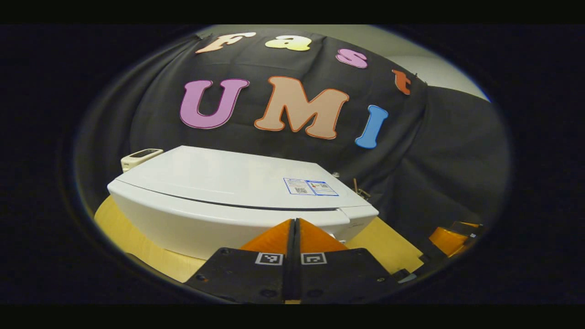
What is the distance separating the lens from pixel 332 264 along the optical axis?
0.06 metres

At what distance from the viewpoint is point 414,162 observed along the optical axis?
60.7 cm

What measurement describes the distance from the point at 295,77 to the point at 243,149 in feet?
1.25

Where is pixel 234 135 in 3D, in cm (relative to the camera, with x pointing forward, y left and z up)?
(52.4, 22.7, 13.5)

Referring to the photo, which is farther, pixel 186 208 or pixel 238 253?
pixel 186 208

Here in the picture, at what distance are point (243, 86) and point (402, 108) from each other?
0.76 meters

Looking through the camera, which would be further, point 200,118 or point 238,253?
point 200,118

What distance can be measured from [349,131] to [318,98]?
21.9cm

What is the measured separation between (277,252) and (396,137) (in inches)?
30.68

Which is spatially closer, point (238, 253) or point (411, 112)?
point (238, 253)

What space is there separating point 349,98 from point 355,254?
2.126ft

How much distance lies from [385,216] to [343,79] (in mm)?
896

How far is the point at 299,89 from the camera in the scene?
485mm

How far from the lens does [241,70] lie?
1.409ft

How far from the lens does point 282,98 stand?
19.30 inches

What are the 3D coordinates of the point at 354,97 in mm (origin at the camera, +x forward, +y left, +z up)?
(541, -277, 349)

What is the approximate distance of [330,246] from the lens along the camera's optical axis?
8.9 cm

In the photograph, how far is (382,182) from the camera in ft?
2.25

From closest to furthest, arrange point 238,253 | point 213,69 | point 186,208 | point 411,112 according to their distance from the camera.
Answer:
point 238,253 < point 186,208 < point 213,69 < point 411,112

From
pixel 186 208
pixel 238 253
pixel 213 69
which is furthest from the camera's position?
pixel 213 69

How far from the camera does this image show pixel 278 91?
18.81 inches

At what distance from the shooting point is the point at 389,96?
0.55 meters

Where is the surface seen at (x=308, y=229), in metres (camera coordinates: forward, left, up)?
(0.115, -0.014, -0.062)
